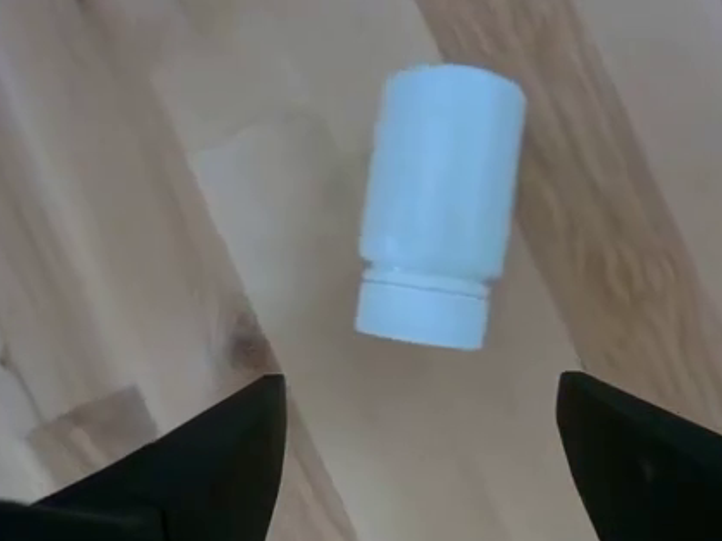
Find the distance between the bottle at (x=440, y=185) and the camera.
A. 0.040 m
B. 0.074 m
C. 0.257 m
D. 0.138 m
D.
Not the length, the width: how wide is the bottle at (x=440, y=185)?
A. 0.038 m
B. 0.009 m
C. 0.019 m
A.
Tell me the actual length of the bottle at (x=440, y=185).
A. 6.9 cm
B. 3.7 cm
A.
